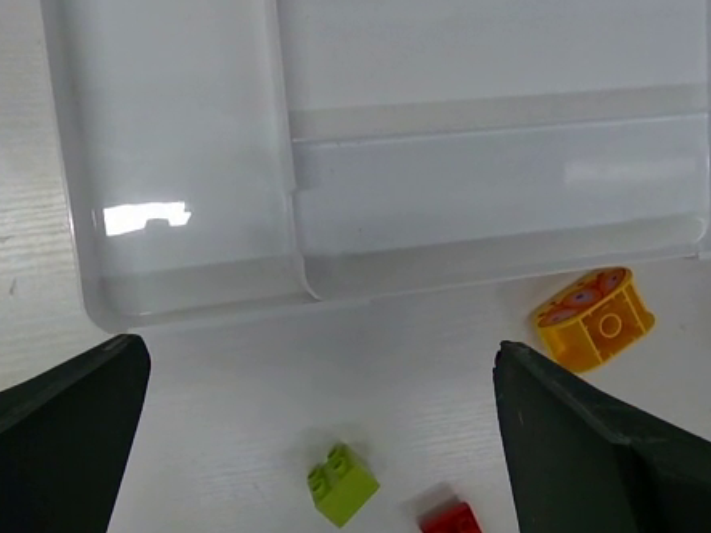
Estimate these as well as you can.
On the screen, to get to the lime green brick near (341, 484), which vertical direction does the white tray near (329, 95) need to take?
Down
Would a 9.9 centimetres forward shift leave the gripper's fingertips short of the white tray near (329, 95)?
Yes
